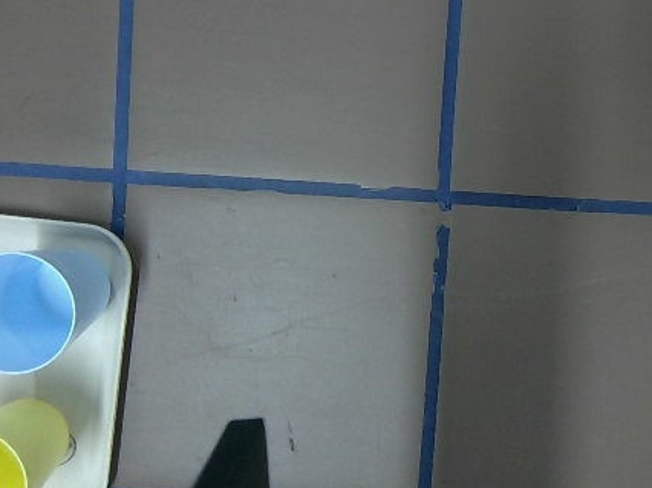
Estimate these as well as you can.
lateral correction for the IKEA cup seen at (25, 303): left
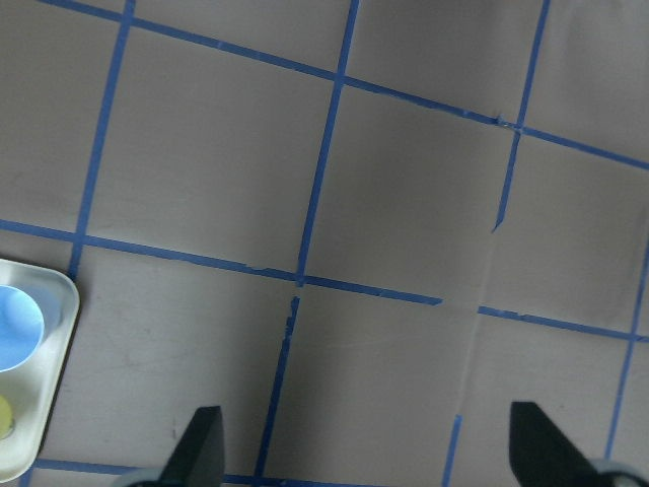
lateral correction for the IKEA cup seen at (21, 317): left
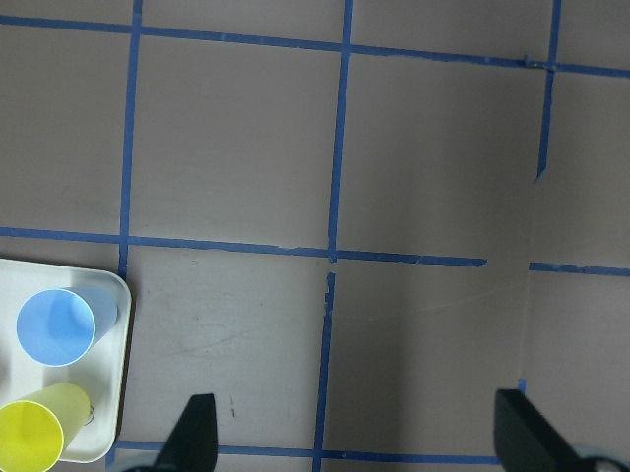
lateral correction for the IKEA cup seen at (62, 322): left
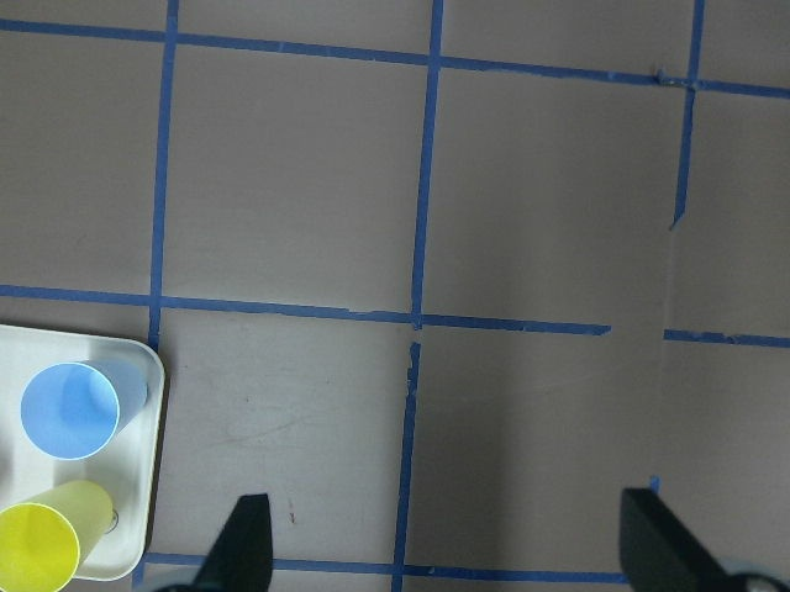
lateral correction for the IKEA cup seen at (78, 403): left
